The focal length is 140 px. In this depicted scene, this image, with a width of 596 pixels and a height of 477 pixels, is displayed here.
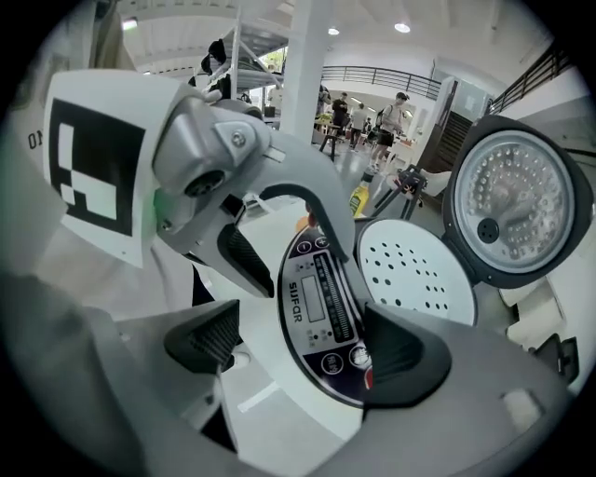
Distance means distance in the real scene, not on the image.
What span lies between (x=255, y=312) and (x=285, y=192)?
28.8 centimetres

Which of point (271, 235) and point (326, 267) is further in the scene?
point (271, 235)

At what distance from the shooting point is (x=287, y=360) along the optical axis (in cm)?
21.9

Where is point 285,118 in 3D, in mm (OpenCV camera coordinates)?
(-152, -1041, 1045)

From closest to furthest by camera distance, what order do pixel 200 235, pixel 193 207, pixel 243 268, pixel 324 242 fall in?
pixel 193 207
pixel 200 235
pixel 243 268
pixel 324 242

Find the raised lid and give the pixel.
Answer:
(516,213)

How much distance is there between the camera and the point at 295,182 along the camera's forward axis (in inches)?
3.52

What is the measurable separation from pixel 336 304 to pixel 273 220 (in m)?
0.417

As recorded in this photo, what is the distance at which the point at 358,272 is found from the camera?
12.2 centimetres

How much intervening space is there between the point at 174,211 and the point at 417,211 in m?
2.618

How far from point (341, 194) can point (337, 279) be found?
0.235 ft

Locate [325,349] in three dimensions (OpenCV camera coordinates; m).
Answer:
(0.017, 0.085, 0.085)

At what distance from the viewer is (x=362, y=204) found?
44.5 centimetres

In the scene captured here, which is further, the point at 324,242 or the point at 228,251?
the point at 324,242

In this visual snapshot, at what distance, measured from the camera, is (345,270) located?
0.122m

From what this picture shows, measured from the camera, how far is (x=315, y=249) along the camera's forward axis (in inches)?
5.73

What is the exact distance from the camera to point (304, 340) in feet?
0.303

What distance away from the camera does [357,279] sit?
0.374ft
